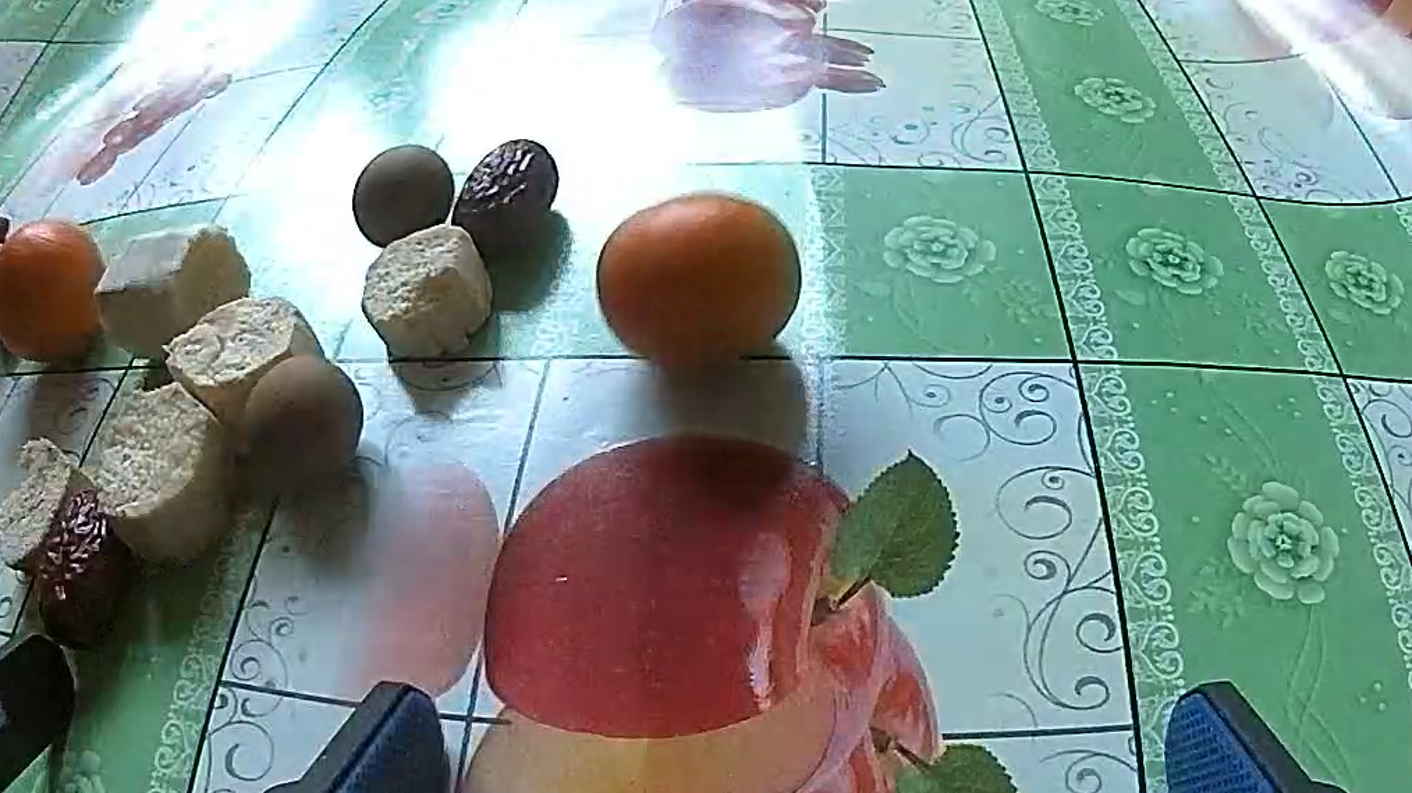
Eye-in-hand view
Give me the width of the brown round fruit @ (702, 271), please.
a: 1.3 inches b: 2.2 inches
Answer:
a
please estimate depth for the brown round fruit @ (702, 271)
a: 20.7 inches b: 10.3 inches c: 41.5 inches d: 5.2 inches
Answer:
d
